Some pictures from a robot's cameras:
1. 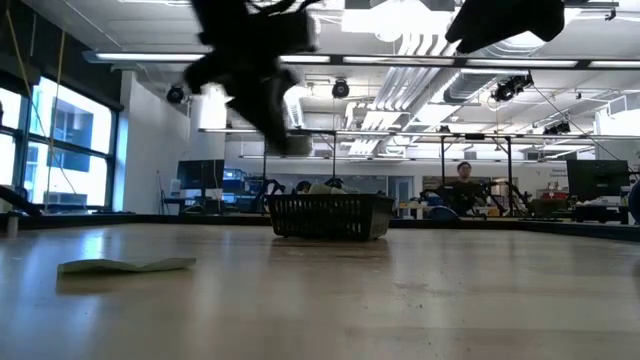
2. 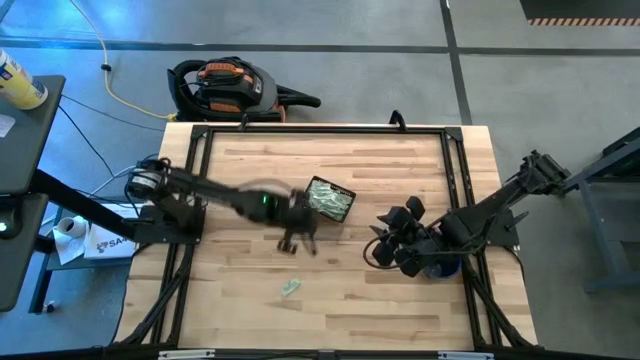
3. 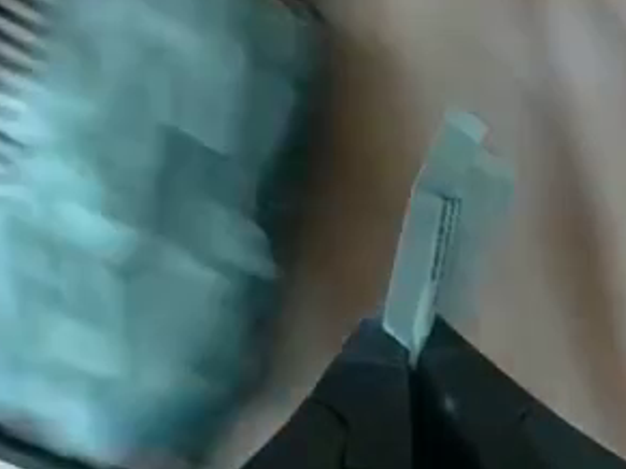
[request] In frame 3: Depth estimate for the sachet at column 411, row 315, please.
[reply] 0.100 m
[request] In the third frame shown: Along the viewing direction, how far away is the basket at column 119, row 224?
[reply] 0.169 m
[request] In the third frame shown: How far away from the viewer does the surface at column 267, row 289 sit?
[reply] 0.202 m
